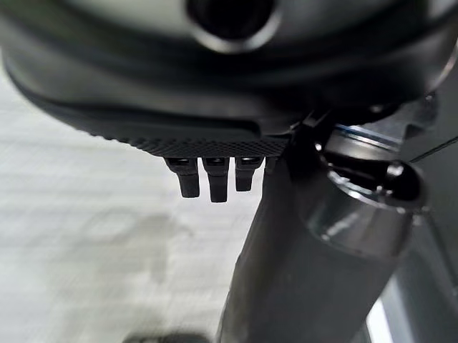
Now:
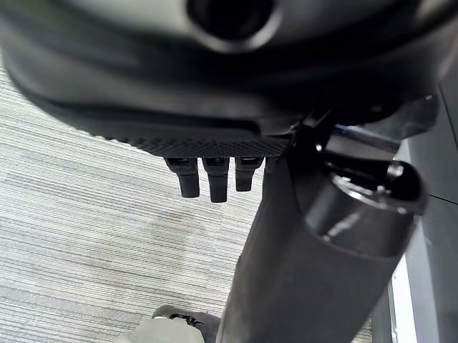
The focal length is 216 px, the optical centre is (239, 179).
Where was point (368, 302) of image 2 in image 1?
on the gripper
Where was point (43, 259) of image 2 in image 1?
out of view
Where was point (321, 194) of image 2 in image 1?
on the gripper
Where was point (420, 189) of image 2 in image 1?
on the gripper
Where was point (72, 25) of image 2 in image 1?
on the gripper
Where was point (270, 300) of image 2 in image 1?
on the gripper
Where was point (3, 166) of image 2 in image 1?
out of view
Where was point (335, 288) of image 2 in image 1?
on the gripper
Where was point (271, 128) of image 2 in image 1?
on the gripper
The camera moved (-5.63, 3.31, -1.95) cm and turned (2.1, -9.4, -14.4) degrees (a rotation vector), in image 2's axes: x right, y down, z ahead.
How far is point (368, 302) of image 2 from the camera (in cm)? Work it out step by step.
Same point in image 1: it moves with the camera, so can't triangulate
Depth by eye ~ 6.2 cm
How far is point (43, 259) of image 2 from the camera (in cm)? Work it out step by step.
Same point in image 1: out of view, so can't triangulate
Depth by eye ~ 51.2 cm
